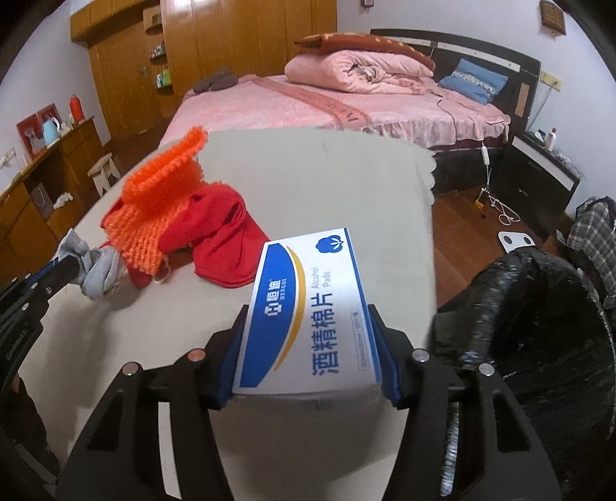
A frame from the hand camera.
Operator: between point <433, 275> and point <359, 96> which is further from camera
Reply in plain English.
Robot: Out of point <433, 275> and point <359, 96>, the one further from the camera is point <359, 96>.
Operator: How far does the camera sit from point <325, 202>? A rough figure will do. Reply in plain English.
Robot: In this image, the depth of point <325, 202> is roughly 262 mm.
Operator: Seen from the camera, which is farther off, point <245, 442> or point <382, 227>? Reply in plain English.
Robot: Comparing point <245, 442> with point <382, 227>, the object at greater depth is point <382, 227>.
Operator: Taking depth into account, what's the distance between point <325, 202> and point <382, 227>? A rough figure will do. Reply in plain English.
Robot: Point <382, 227> lies at a distance from point <325, 202> of about 71 mm.
